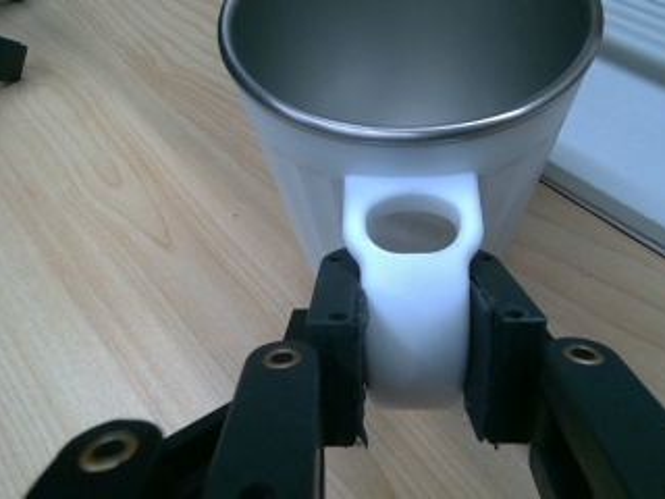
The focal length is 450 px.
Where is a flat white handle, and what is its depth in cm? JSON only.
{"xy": [414, 312], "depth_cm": 7.8}
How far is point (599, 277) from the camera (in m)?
0.176
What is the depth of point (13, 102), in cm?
24.9
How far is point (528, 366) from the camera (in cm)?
7.2
